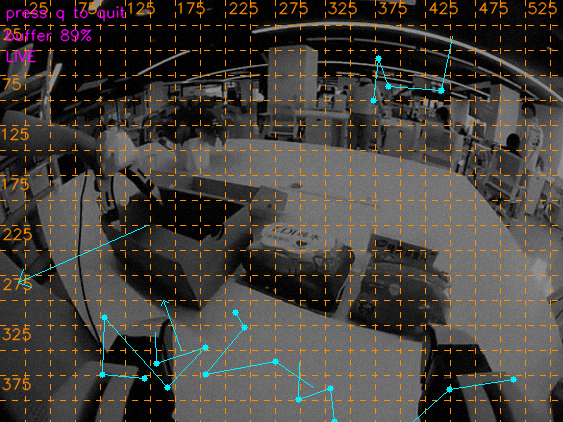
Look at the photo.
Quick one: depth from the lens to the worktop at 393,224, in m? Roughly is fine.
approx. 0.47 m
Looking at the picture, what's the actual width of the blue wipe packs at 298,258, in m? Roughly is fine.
approx. 0.14 m
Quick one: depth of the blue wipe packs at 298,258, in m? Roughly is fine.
approx. 0.28 m
